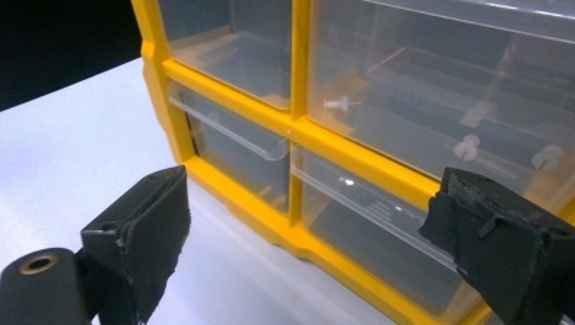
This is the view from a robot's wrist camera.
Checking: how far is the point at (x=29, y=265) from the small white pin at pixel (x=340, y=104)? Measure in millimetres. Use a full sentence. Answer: The real-world distance between the point at (x=29, y=265) and the small white pin at pixel (x=340, y=104) is approximately 127 millimetres.
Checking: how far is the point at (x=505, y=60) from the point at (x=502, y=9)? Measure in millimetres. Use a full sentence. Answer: The real-world distance between the point at (x=505, y=60) and the point at (x=502, y=9) is approximately 17 millimetres.
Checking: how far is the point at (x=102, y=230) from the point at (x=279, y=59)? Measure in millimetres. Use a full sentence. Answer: The real-world distance between the point at (x=102, y=230) and the point at (x=279, y=59) is approximately 122 millimetres.
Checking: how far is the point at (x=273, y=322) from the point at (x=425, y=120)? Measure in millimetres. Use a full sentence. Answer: The real-world distance between the point at (x=273, y=322) and the point at (x=425, y=120) is approximately 161 millimetres.
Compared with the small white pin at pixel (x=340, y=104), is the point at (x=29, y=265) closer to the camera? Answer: Yes
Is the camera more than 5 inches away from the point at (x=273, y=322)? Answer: Yes
